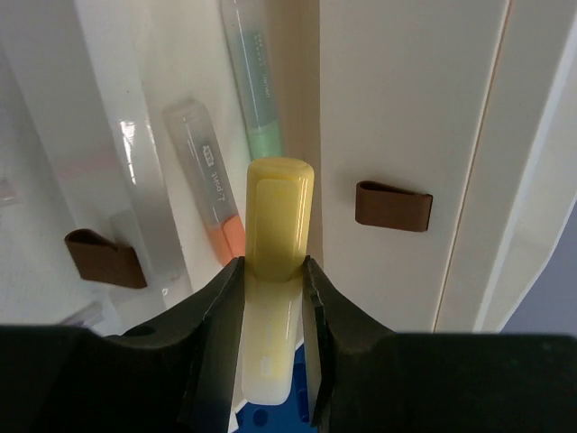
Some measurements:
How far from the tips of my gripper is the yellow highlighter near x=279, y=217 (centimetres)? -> approximately 3.1cm
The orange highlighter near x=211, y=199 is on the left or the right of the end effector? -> left
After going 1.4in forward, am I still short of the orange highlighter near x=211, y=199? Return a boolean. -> true
